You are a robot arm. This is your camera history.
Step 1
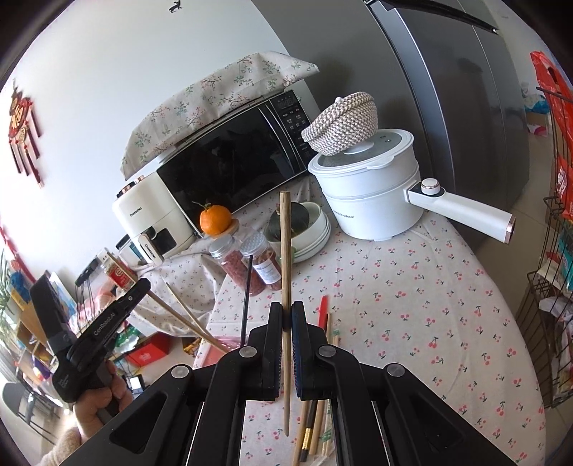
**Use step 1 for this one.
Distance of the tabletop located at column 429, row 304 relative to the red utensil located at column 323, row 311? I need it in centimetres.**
18.3

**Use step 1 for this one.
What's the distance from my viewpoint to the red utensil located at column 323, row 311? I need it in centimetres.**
37.8

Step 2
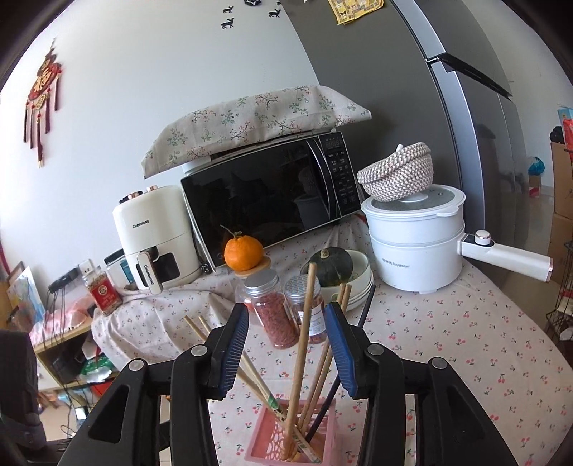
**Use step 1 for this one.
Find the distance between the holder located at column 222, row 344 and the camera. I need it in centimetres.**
30.2

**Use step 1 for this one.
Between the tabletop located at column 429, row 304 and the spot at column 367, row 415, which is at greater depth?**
tabletop located at column 429, row 304

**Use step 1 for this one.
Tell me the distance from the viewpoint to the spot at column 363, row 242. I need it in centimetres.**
46.3

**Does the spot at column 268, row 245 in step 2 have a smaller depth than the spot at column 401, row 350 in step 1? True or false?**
false

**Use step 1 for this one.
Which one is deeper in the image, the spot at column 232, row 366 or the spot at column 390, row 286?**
spot at column 390, row 286

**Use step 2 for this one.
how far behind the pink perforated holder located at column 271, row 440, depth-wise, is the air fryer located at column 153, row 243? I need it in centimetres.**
34.6

